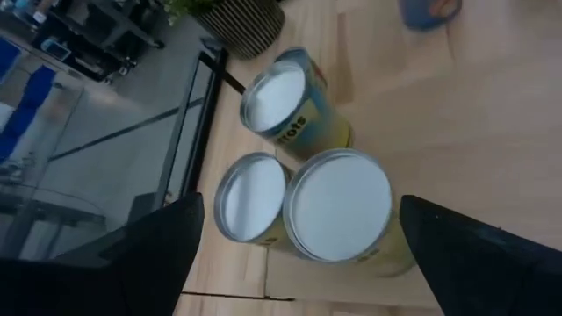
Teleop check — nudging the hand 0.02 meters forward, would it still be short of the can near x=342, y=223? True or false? True
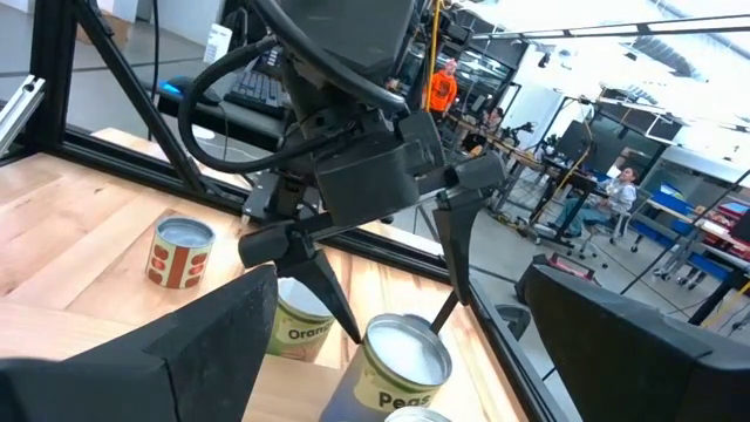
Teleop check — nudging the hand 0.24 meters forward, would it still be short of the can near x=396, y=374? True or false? False
